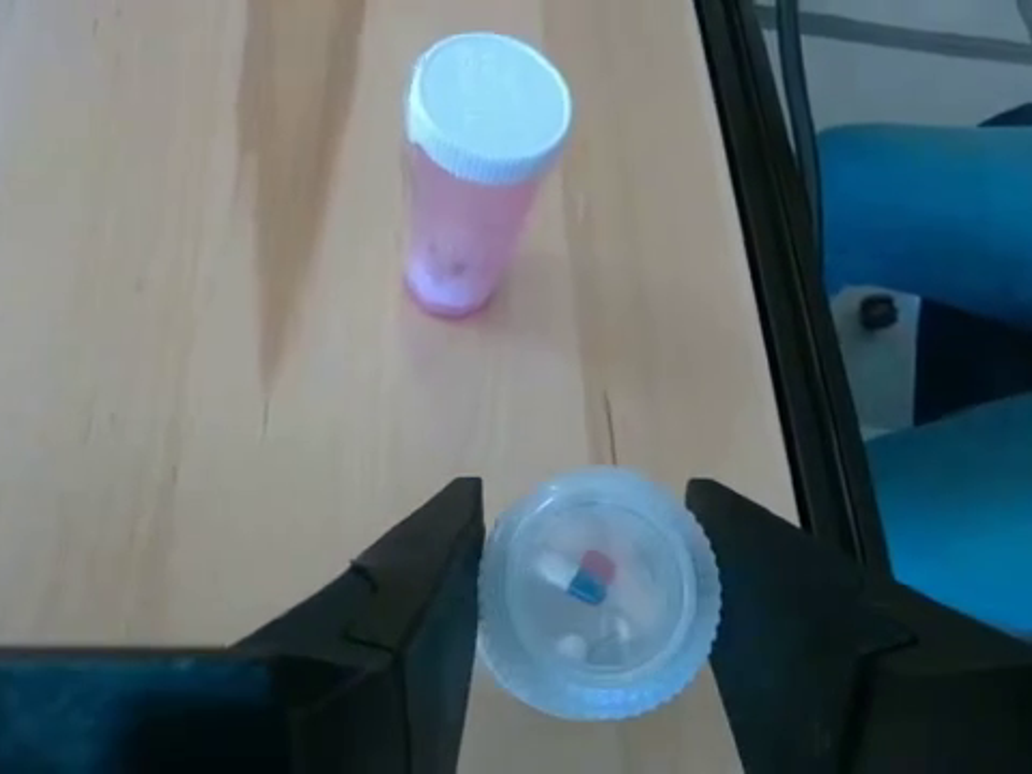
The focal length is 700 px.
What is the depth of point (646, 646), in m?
0.084
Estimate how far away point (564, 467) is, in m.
0.159
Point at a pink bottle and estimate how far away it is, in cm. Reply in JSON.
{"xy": [489, 104], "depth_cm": 11.2}
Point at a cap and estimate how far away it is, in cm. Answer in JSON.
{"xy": [598, 560], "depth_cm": 8.6}
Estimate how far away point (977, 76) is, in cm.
148.6
